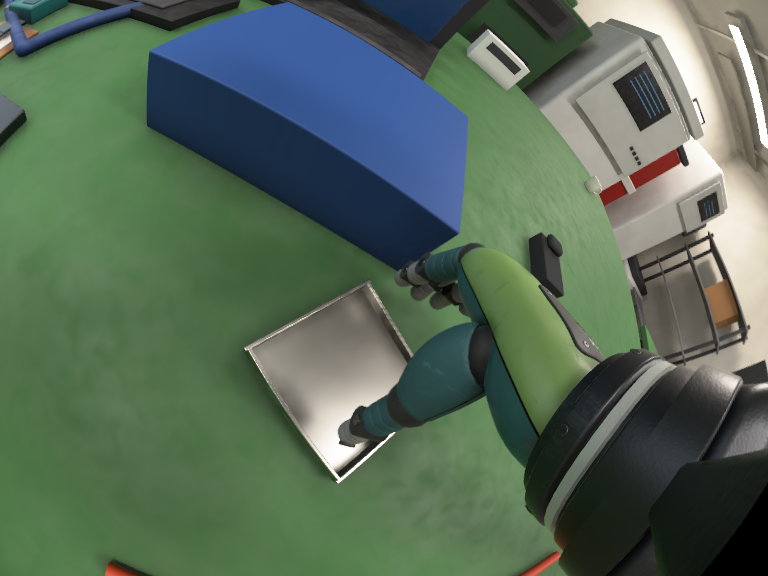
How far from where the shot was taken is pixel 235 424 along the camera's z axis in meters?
0.157

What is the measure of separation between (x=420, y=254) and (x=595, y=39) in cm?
302.7

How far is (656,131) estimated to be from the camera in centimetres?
143.3

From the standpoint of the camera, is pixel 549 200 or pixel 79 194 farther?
pixel 549 200

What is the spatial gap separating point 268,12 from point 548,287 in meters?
0.523

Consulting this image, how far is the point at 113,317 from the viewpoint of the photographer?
13.2cm

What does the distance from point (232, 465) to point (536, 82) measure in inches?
124.75

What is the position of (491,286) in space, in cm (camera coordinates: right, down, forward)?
(4.0, -0.1, 10.4)

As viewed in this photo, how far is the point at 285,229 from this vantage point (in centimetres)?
22.5

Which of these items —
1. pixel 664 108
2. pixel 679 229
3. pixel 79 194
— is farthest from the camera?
pixel 679 229

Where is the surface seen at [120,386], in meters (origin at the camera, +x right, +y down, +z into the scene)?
(-0.161, 0.060, 0.122)

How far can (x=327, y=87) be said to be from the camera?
19.4 cm

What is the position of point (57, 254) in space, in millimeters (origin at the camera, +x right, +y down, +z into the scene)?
(-226, -23, 113)

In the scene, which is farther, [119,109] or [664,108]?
[664,108]

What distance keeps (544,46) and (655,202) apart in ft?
6.510

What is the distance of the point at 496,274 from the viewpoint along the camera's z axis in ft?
0.354

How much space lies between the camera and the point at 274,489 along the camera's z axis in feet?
0.503

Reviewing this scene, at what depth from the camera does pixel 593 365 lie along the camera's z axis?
0.231ft

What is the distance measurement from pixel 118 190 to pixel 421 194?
235 millimetres

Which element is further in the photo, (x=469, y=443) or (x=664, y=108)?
(x=664, y=108)

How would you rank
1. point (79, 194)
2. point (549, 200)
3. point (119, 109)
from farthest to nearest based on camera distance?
point (549, 200)
point (119, 109)
point (79, 194)

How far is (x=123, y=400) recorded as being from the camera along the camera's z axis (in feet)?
0.396

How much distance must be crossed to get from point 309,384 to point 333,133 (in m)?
0.170
